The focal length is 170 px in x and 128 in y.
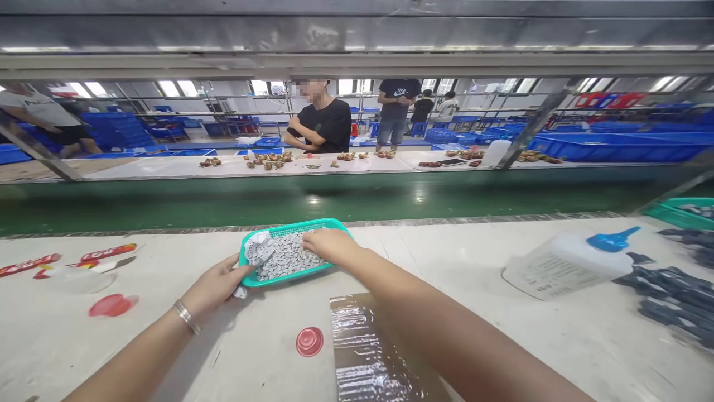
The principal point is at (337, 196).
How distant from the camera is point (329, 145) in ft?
3.891

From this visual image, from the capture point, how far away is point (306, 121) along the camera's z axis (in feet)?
3.943

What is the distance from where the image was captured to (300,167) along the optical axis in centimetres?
91.7

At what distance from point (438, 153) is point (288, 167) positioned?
0.967m

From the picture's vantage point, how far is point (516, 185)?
1017 millimetres

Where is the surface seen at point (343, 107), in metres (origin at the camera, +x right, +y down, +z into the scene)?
(0.038, -0.759, 1.125)

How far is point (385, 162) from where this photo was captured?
0.975m

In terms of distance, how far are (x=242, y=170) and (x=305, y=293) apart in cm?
83.0

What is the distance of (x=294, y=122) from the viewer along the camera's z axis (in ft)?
3.985

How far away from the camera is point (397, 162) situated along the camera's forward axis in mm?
964

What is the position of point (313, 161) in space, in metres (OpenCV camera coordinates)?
(-0.137, -0.260, 0.987)

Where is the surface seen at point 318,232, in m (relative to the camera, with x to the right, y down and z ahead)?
(-0.035, 0.087, 0.316)

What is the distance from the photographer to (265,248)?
14.50 inches

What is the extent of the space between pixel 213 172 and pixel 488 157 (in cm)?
139.5

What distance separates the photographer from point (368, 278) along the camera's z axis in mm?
236
